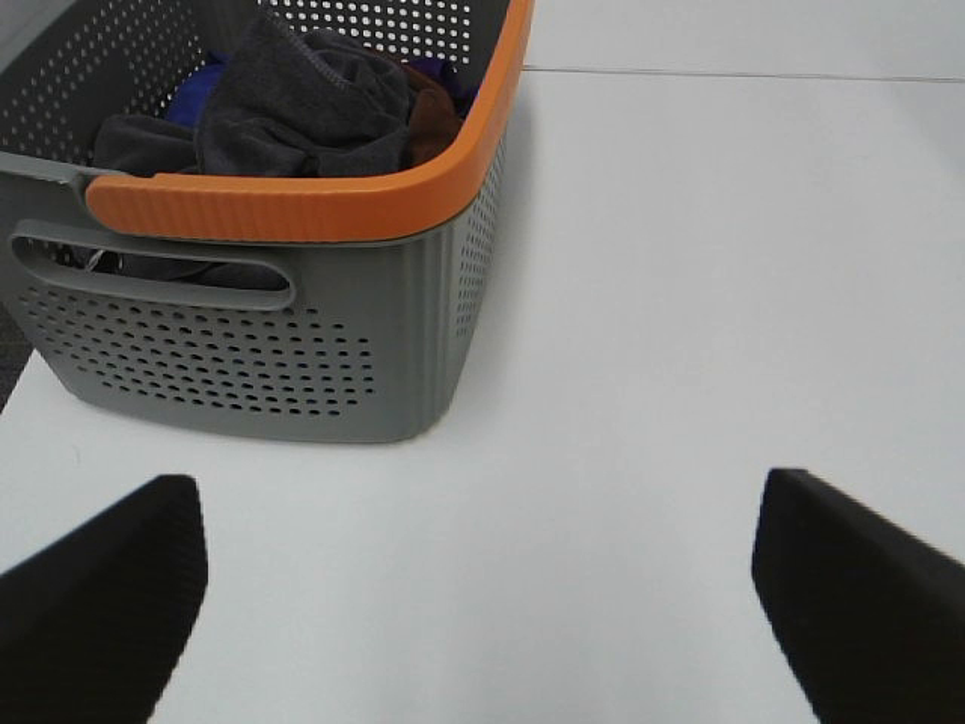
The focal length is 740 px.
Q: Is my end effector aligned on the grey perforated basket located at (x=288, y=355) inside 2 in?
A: No
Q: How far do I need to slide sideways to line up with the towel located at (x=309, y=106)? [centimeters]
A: Left: 9.5 cm
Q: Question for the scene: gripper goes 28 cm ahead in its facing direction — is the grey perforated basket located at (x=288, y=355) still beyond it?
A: No
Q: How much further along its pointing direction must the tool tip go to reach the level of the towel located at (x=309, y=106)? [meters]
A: 0.358 m
